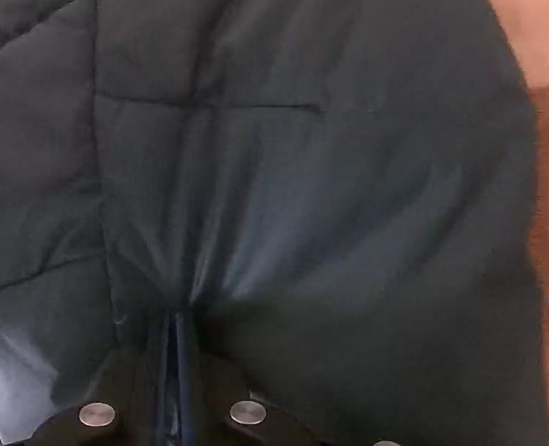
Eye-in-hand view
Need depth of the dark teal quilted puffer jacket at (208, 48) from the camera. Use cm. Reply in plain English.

Depth: 12.5cm.

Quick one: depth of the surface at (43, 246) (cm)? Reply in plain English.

11.9cm, roughly.

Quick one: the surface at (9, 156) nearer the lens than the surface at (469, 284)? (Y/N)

N

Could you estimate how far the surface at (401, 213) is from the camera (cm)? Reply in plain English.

Roughly 11.0cm from the viewpoint.

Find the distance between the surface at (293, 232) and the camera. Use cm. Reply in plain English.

Estimated at 11.4cm.

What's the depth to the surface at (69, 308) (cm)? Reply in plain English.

11.4cm, roughly.

